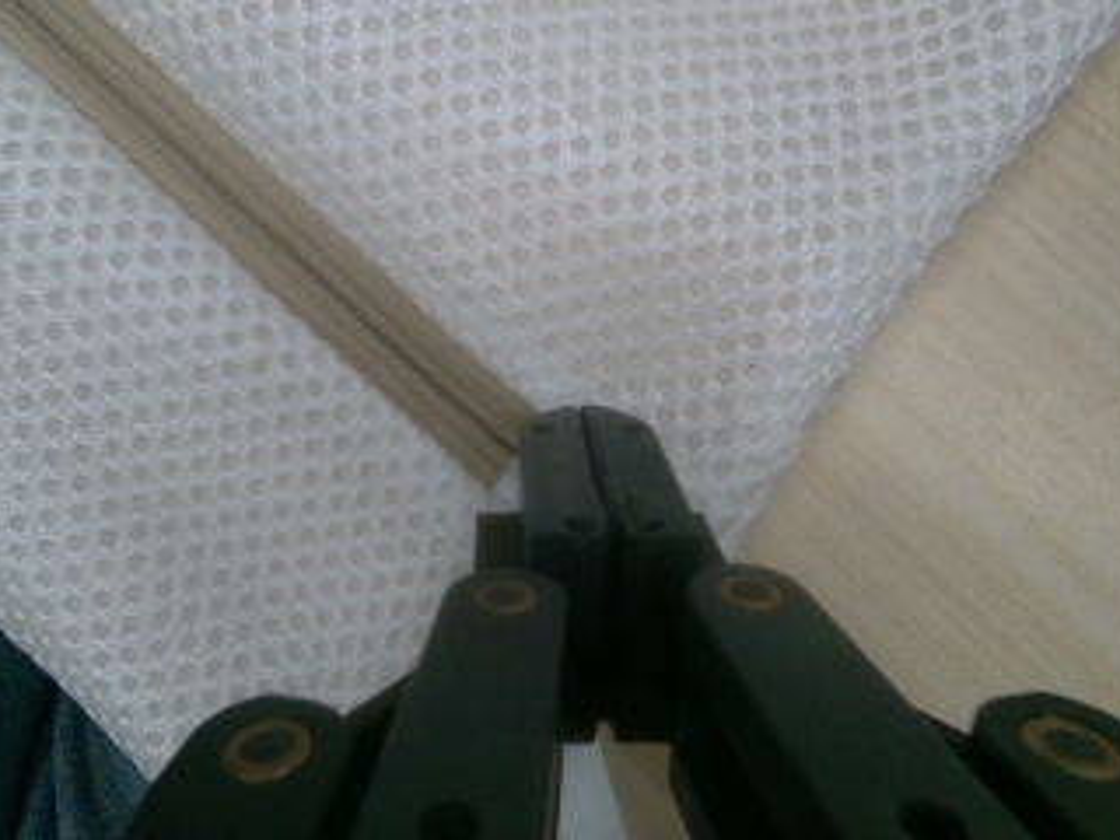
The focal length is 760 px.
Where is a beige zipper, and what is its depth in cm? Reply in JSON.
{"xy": [183, 148], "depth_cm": 9.6}
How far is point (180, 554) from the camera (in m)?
0.095
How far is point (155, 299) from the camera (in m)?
0.095
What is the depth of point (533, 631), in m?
0.060
